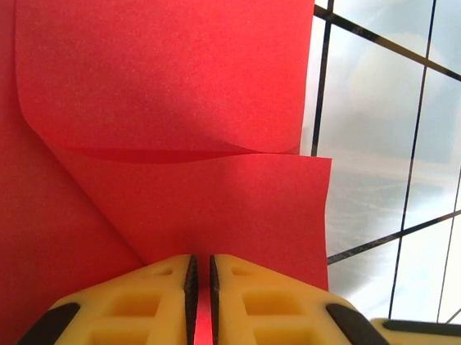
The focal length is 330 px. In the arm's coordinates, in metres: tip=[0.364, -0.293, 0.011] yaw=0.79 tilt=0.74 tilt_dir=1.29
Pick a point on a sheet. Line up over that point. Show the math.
Sheet: pixel (167, 76)
Going straight down, the gripper lands at: (199, 266)
Error right in the picture ≈ -0.010 m
Error up in the picture ≈ 0.054 m
Picture right, in the arm's axes = (cos(yaw), sin(yaw)) = (cos(0.79), sin(0.79)) = (0.704, 0.710)
Picture up, in the arm's axes = (-sin(yaw), cos(yaw)) = (-0.710, 0.704)
Move = error right * picture right + error up * picture up = -0.010 * (0.704, 0.710) + 0.054 * (-0.710, 0.704) = (-0.045, 0.031) m
Goal = tip + move = (0.364, -0.293) + (-0.045, 0.031) = (0.319, -0.262) m
Distance to move = sqrt((-0.045)^2 + 0.031^2) = 0.055 m
Lined up already (within 0.02 m)? 0.055 >= 0.02, so no
